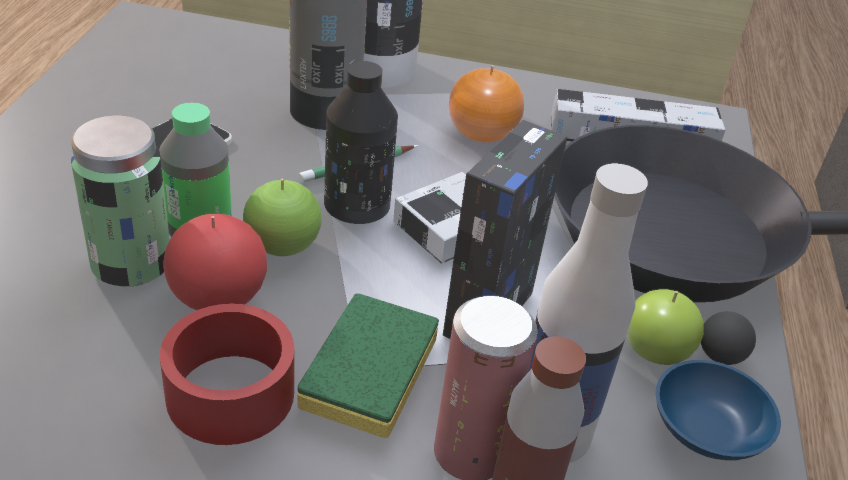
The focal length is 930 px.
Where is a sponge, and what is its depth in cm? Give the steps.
Location: (368, 365)
Endpoints: (324, 342), (413, 385)
Apparent span = √((413 − 324)² + (385 − 342)²) = 99 px
Real span ≈ 7.6 cm
Distance = focal length × real span ÷ apparent span = 930 × 7.6 ÷ 99 = 71.4 cm
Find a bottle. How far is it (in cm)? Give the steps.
Location: (544, 415)
Endpoints: (509, 404), (581, 421)
Apparent span = √((581 − 509)² + (421 − 404)²) = 74 px
Real span ≈ 4.4 cm
Distance = focal length × real span ÷ apparent span = 930 × 4.4 ÷ 74 = 55.3 cm
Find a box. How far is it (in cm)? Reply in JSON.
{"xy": [505, 218], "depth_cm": 65.0}
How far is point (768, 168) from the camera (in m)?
0.907
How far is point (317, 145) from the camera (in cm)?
94.6
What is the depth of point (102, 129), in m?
0.706
